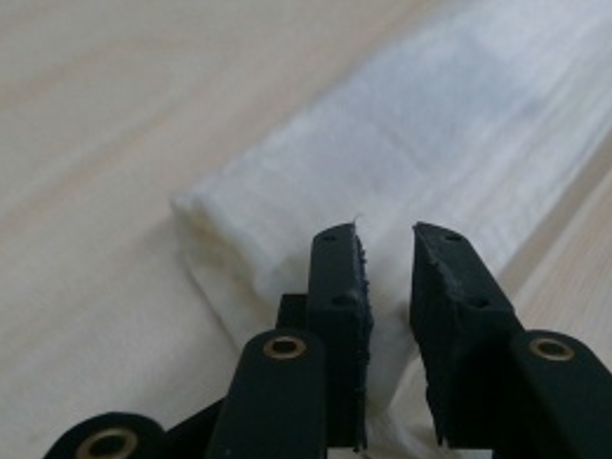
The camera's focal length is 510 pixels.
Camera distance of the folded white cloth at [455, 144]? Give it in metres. 0.159 m
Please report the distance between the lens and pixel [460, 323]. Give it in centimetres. 7.4 cm
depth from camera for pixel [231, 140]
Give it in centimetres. 15.8 cm
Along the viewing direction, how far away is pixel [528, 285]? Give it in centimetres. 13.8 cm
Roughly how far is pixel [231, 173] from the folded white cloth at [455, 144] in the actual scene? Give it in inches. 2.8 in
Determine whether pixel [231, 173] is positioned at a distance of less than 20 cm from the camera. yes
